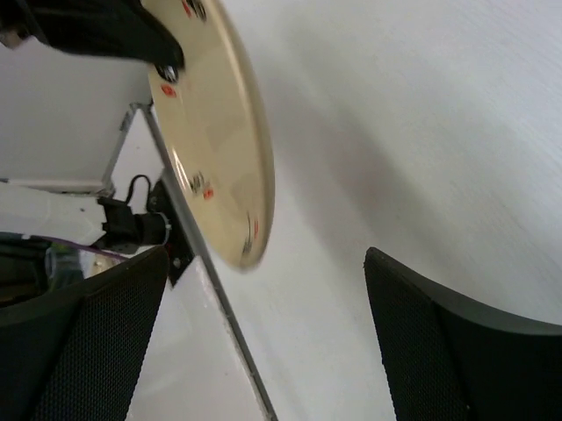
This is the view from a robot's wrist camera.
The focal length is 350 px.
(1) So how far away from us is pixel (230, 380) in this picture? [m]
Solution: 0.533
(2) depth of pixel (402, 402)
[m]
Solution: 0.103
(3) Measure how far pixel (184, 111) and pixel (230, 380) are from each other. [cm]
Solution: 44.9
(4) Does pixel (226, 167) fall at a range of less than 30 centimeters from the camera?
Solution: yep
